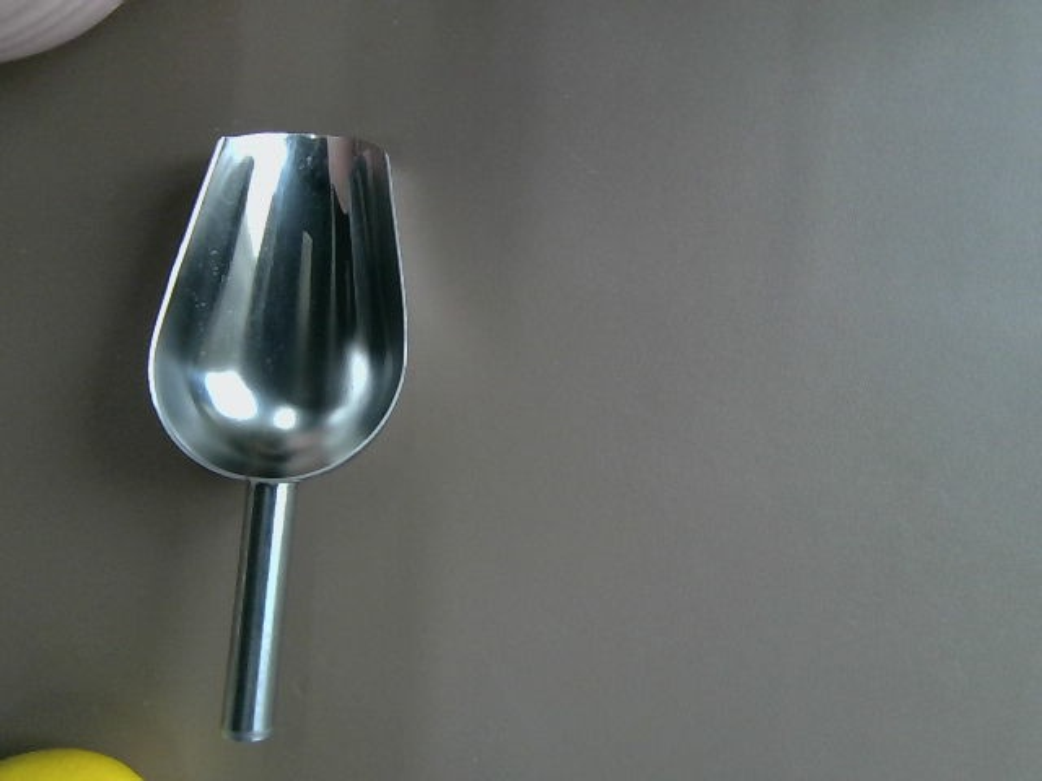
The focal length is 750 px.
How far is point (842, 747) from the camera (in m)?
0.334
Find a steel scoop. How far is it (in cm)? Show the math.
Location: (277, 357)
Edge pixels: (152, 396), (350, 456)
Apparent size = √((350 − 152)² + (456 − 396)²) = 207 px
Physical size ≈ 7.7 cm
Depth = focal length × physical size / apparent size = 750 × 7.7 / 207 = 27.9 cm
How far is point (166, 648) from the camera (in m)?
0.331
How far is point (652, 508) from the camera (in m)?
0.330
